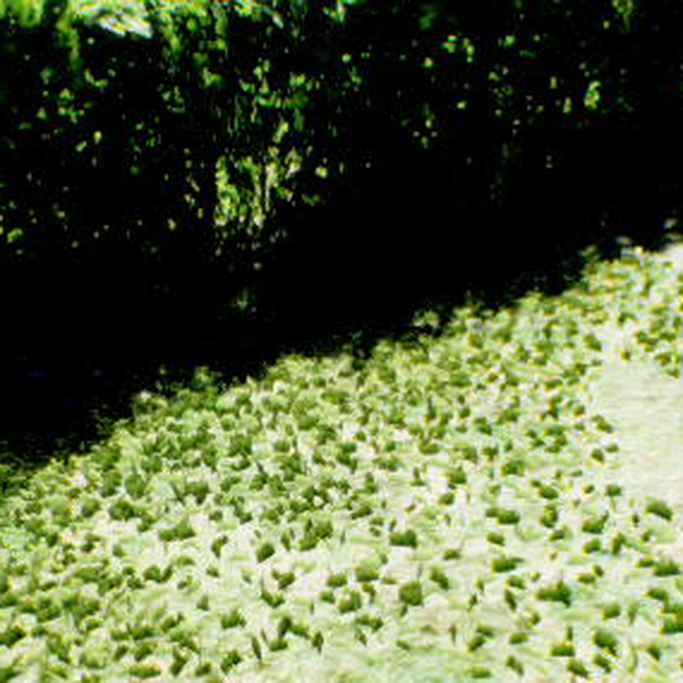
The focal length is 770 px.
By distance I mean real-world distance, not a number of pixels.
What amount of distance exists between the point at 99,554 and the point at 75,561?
14 cm

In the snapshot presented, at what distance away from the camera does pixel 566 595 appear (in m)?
3.41

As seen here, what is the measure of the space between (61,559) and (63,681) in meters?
0.77

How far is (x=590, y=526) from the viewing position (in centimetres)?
387

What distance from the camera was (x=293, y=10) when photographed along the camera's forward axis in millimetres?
6713

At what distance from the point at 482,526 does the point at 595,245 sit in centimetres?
431

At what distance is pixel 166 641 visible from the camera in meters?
3.15

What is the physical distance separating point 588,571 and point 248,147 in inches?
178

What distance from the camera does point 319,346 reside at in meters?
5.76

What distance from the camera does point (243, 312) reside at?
21.0 ft

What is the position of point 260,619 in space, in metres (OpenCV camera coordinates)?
(-0.37, 1.26, 3.29)

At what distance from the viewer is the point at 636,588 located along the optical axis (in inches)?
139

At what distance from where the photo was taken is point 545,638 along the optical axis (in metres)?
3.24

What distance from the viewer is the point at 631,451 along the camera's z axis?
455cm

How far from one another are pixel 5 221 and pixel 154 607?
11.9 feet

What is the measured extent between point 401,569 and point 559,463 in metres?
1.27

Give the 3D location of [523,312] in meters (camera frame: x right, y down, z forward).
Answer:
(1.35, -0.15, 6.29)

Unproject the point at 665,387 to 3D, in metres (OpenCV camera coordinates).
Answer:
(2.01, 0.35, 5.22)
